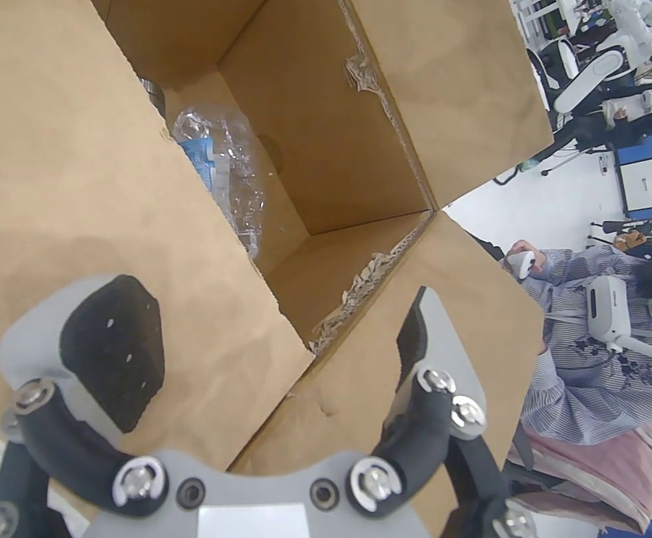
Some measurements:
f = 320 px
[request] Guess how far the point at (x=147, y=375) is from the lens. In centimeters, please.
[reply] Roughly 10.5 cm from the viewpoint.
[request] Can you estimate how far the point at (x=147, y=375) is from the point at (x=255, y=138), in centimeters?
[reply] Around 31.2 cm.
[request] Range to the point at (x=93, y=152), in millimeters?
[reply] The camera is 108 mm from the point at (x=93, y=152).
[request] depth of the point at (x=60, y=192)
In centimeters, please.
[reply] Somewhere near 9.9 cm.
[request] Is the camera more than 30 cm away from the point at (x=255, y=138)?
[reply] yes
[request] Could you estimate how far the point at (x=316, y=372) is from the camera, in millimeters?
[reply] Depth: 176 mm.
